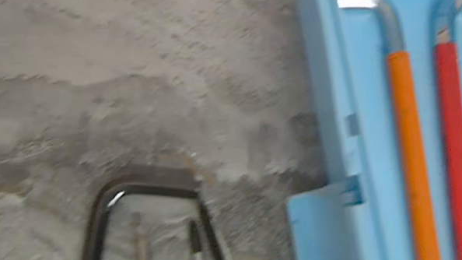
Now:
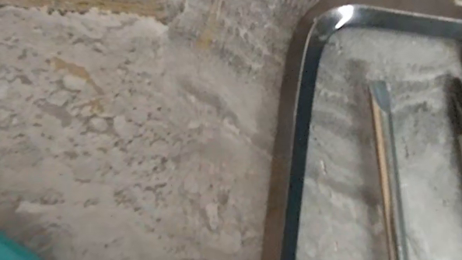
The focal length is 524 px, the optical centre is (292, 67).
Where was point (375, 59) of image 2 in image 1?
[147, 211]
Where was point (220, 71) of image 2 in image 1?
[53, 224]
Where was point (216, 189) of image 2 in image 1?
out of view
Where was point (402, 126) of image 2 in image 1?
[161, 250]
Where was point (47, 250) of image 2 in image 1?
out of view
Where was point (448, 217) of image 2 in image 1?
out of view
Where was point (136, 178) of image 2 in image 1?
out of view
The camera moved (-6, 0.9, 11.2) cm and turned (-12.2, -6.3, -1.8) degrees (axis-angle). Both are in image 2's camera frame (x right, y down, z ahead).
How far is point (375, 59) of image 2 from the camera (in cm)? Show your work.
Match in image 1: (147, 211)
Lens distortion: small, but non-square pixels can throw off triangulation
Depth by eye ≈ 13.1 cm
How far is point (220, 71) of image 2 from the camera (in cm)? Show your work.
Match in image 1: (53, 224)
Lens distortion: small, but non-square pixels can throw off triangulation
Depth by eye ≈ 12.9 cm
